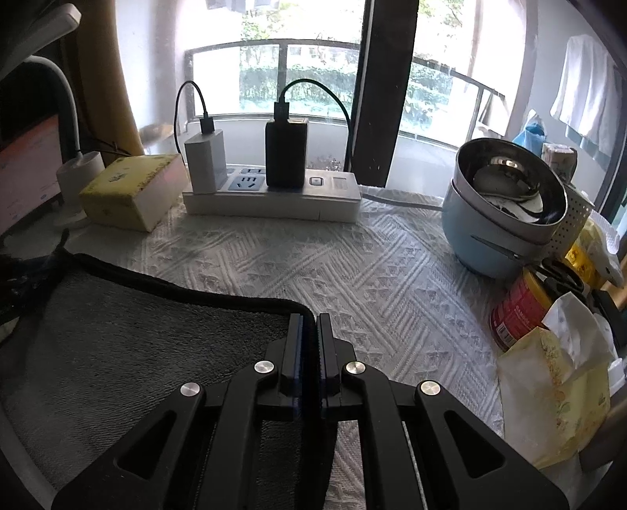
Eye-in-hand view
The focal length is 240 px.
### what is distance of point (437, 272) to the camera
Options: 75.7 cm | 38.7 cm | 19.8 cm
19.8 cm

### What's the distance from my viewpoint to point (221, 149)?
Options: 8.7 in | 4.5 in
8.7 in

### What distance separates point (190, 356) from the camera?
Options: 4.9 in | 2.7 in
4.9 in

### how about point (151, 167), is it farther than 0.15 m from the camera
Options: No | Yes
Yes

